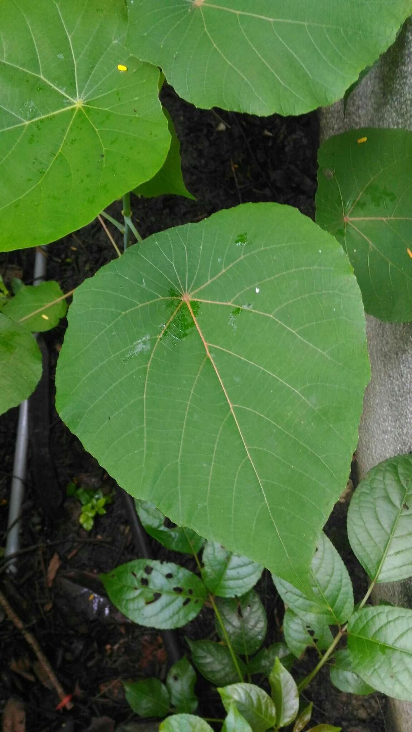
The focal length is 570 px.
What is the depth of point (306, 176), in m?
0.79
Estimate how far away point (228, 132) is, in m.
0.80
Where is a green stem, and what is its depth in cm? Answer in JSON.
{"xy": [217, 616], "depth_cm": 58.3}
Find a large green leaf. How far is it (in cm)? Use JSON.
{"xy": [224, 379], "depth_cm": 40.2}
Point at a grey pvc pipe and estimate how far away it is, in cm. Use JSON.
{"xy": [20, 454], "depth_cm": 78.0}
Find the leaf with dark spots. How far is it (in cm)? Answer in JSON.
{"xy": [156, 594], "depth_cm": 57.8}
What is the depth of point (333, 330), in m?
0.39
